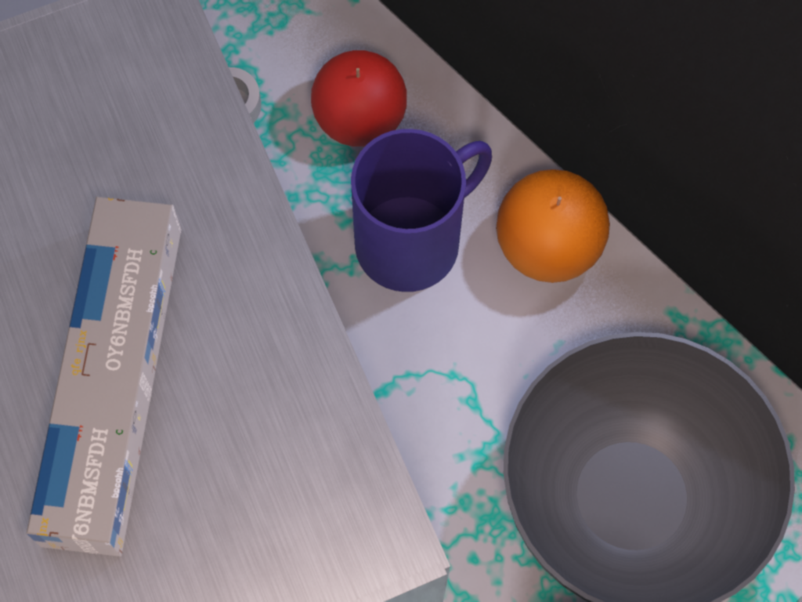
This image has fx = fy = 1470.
The z-distance from the camera to the mug @ (411,198) is 113.7 cm.
For the spot at (542,73) versus the box @ (106,378), closer to the camera is the box @ (106,378).
The direct distance between the bowl @ (648,472) and the mug @ (411,198) works out to 27.5 cm.
The bowl @ (648,472) and the spot at (696,282) differ in depth, and the closer of them is the bowl @ (648,472).
Seen from the camera, the spot at (507,110) lies at a depth of 147.6 cm.
Of the spot at (623,487) and the spot at (753,342), the lower depth value goes to the spot at (623,487).
